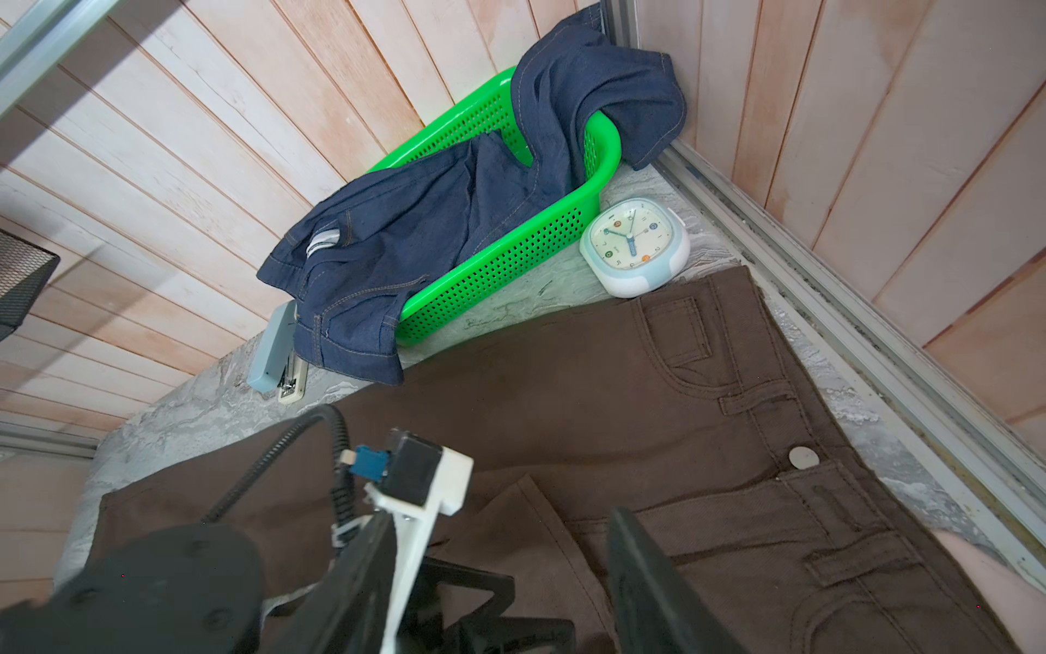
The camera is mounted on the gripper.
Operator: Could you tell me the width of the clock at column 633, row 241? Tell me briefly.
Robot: 0.095 m, roughly.
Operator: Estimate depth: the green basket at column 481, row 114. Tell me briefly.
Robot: Around 0.512 m.
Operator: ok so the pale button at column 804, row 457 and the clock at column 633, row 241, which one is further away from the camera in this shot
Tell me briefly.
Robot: The farther one is the clock.
